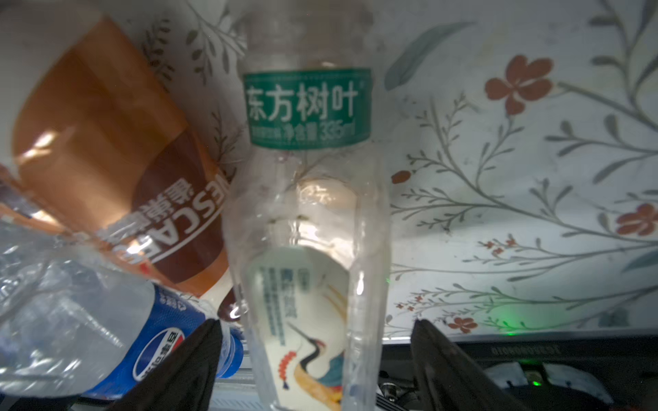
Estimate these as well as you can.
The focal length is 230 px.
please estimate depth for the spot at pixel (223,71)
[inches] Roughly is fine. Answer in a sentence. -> The spot at pixel (223,71) sits 4 in from the camera.
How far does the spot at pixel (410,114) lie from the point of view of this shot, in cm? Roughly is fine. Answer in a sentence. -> The range from the camera to the spot at pixel (410,114) is 9 cm.
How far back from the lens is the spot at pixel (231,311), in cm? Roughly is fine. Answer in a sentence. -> The spot at pixel (231,311) is at a depth of 12 cm.
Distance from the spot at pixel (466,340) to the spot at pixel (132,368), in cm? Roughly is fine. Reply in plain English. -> Straight-line distance, the spot at pixel (132,368) to the spot at pixel (466,340): 20 cm.
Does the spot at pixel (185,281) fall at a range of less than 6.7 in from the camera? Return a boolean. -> true
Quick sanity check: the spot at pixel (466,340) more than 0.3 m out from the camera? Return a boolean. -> false
